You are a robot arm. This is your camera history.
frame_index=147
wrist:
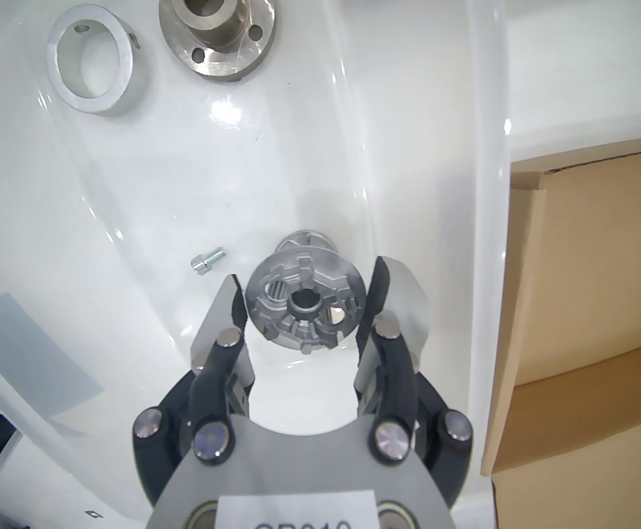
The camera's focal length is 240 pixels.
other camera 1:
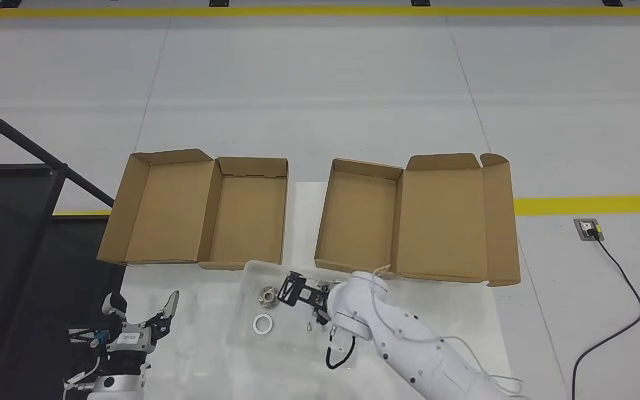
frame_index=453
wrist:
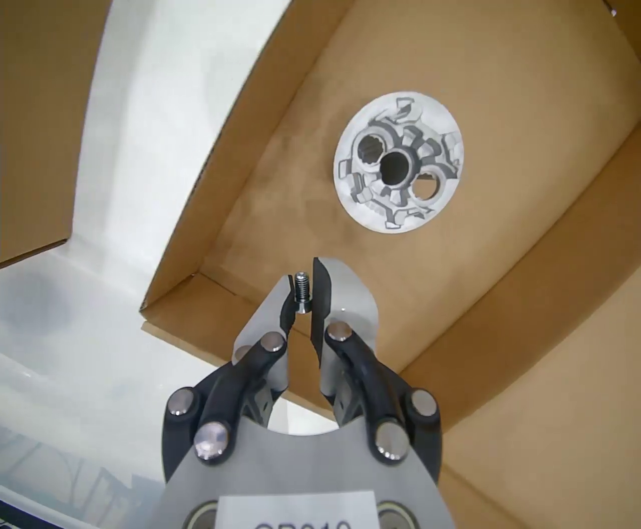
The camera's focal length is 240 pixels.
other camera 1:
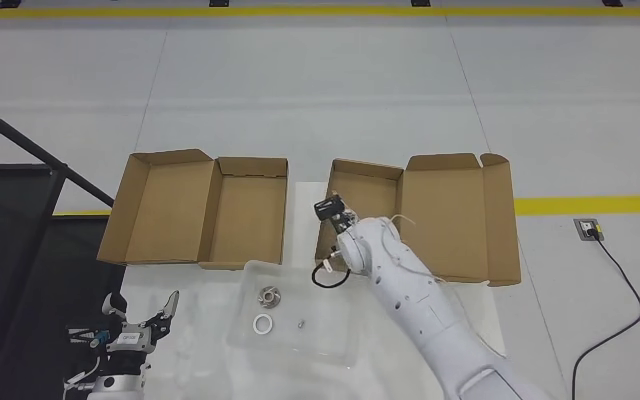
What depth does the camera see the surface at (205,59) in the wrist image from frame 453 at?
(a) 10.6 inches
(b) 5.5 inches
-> b
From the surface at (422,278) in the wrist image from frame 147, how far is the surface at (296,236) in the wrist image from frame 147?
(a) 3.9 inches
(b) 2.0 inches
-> a
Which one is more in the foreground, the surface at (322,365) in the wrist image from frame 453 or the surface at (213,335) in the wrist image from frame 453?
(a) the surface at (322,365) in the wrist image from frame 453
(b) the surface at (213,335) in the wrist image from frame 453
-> a
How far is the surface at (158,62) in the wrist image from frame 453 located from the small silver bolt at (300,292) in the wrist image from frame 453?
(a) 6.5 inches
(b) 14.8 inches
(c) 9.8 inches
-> a
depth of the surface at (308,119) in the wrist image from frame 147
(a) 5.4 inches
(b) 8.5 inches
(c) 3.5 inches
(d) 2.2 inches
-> a
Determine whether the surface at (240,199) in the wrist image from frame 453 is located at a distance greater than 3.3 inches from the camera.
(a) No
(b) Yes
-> b
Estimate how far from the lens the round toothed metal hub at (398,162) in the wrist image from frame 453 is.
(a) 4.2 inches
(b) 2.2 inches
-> a
